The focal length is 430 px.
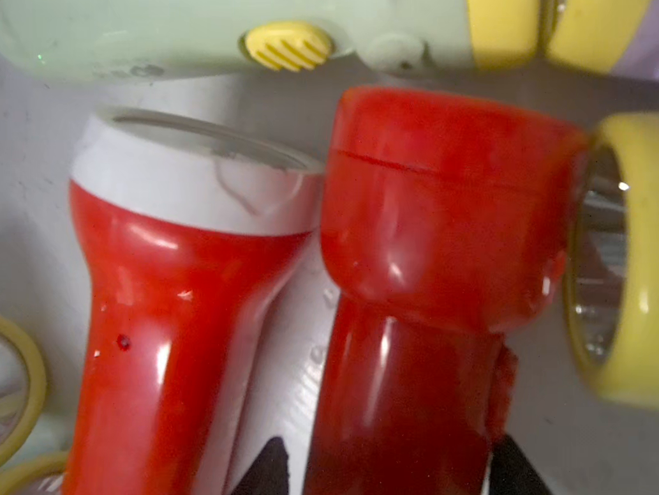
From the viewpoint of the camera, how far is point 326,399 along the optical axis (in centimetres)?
7.7

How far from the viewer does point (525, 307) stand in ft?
0.21

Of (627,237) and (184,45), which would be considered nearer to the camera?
(627,237)

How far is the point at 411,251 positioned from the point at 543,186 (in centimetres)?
2.1

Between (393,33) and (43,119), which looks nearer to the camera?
(393,33)

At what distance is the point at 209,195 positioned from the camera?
7.4 cm

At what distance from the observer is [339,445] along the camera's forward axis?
0.07 m

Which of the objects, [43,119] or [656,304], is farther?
[43,119]

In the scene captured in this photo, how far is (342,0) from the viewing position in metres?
0.07

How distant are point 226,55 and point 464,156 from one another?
5.5 centimetres

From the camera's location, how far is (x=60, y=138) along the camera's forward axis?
0.14 m

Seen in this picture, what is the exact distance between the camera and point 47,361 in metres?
0.15

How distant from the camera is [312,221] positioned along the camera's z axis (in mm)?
87

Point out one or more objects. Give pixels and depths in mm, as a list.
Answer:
- all-red flashlight (430, 232): 61 mm
- white-headed red flashlight (152, 297): 83 mm

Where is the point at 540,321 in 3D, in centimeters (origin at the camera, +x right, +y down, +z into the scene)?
(5.0, 1.6, 9.7)

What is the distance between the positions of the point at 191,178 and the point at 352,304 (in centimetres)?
3.2

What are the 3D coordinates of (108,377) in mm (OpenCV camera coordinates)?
(-42, 23, 92)

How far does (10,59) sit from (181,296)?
0.07m
